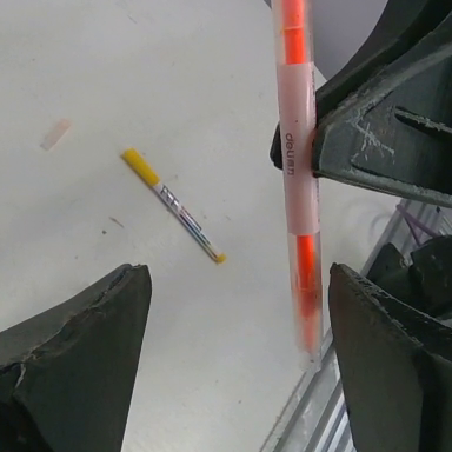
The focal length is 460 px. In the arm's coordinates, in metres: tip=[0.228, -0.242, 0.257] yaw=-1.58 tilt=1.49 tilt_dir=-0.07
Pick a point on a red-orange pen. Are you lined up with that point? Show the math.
Red-orange pen: at (291, 5)
Where the gripper would land, going straight down: (34, 402)
Gap right in the image ≈ -0.028 m, after correcting for the viewing angle (in raw pixels, the point is right of the landing spot)
Gap up in the image ≈ 0.041 m
Image right, in the arm's axes = (cos(yaw), sin(yaw)) = (cos(-1.58), sin(-1.58)) = (-0.009, -1.000)
Image up, in the arm's axes = (-sin(yaw), cos(yaw)) = (1.000, -0.009)
Move = gap right * image right + gap up * image up = -0.028 * (-0.009, -1.000) + 0.041 * (1.000, -0.009) = (0.041, 0.028) m
Target = tip + move = (0.228, -0.242) + (0.041, 0.028) = (0.269, -0.214) m
Length of the move = sqrt(0.041^2 + 0.028^2) = 0.050 m
Lined up (within 0.02 m)? 0.050 >= 0.02, so no
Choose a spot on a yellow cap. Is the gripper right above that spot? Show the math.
Yellow cap: at (132, 155)
Where the gripper would land, going straight down: (34, 402)
Gap right in the image ≈ 0.032 m
Gap up in the image ≈ 0.225 m
Image right, in the arm's axes = (cos(yaw), sin(yaw)) = (cos(-1.58), sin(-1.58)) = (-0.009, -1.000)
Image up, in the arm's axes = (-sin(yaw), cos(yaw)) = (1.000, -0.009)
Move = gap right * image right + gap up * image up = 0.032 * (-0.009, -1.000) + 0.225 * (1.000, -0.009) = (0.225, -0.034) m
Target = tip + move = (0.228, -0.242) + (0.225, -0.034) = (0.453, -0.276) m
Length of the move = sqrt(0.225^2 + (-0.034)^2) = 0.228 m
Lined up (within 0.02 m)? 0.228 >= 0.02, so no
